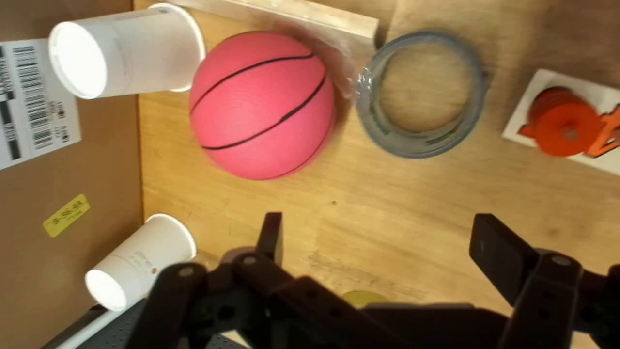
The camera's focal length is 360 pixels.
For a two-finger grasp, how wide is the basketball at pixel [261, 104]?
I'd put it at 112 mm.

